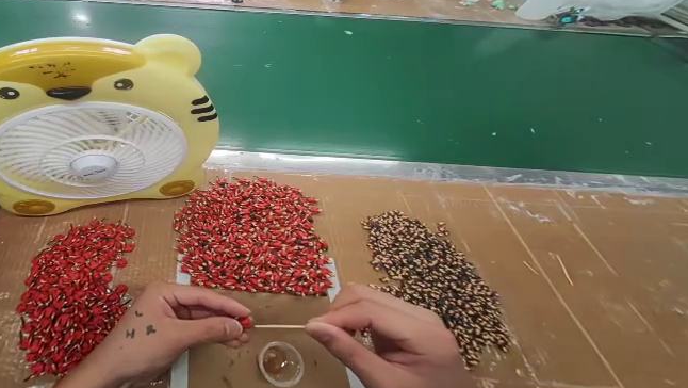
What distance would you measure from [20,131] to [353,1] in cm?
101.1

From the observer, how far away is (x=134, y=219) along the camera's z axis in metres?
0.379

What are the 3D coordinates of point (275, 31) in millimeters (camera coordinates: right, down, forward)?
(-242, -955, 1409)

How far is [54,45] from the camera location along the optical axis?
151 millimetres

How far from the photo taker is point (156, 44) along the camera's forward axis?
0.190 metres

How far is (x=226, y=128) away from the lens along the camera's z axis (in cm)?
196.7

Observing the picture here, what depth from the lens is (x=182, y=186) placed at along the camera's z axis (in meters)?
0.377

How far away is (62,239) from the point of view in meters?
0.323

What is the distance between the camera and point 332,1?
2.865 ft

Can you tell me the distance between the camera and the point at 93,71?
0.555 feet

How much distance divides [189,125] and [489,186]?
19.65 inches

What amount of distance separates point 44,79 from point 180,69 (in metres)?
0.100

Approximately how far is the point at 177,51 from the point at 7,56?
0.118 metres

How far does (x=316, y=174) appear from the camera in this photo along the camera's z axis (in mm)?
529

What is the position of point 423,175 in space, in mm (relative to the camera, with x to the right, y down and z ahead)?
(110, -42, 611)

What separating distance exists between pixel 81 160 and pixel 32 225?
0.184 meters

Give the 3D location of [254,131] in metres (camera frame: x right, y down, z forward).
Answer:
(-0.460, -0.452, 1.917)
